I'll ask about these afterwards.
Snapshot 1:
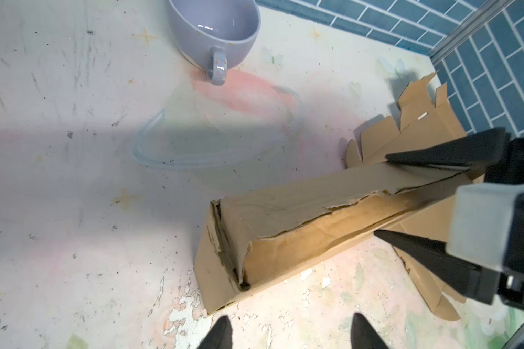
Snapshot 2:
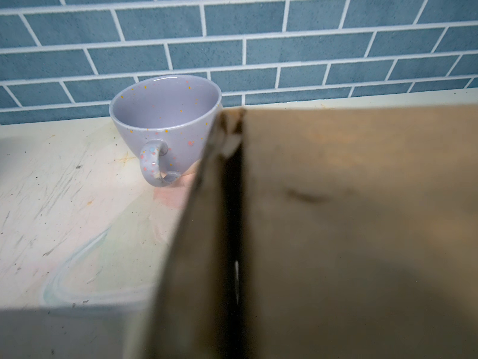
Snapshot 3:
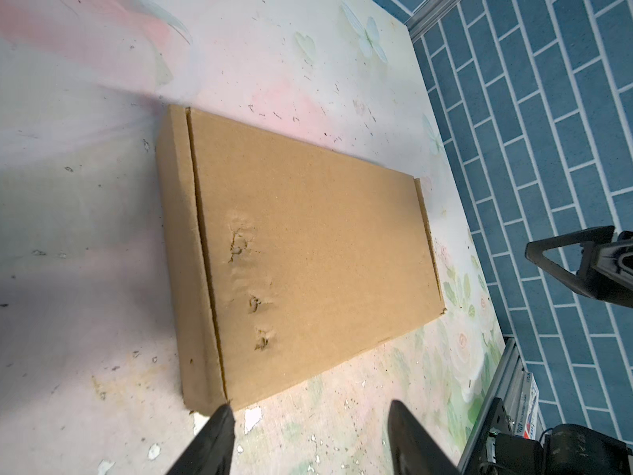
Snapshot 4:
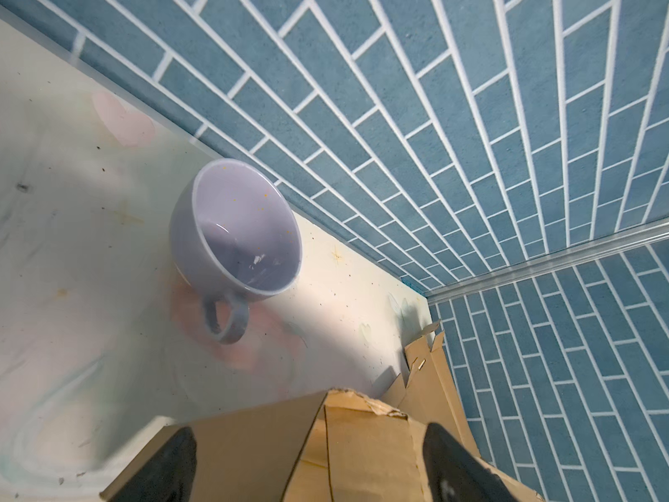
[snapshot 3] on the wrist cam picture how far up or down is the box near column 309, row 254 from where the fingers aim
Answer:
up by 0.3 cm
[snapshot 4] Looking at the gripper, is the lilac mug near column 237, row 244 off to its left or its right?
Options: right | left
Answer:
left
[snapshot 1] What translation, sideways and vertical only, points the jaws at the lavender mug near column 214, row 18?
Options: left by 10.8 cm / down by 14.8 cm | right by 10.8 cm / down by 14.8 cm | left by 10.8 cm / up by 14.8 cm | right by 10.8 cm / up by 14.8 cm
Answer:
left by 10.8 cm / up by 14.8 cm
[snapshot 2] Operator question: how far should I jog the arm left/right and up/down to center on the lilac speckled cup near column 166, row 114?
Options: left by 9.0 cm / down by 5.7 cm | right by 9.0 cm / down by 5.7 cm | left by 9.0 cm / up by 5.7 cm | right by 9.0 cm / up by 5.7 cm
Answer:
left by 9.0 cm / up by 5.7 cm
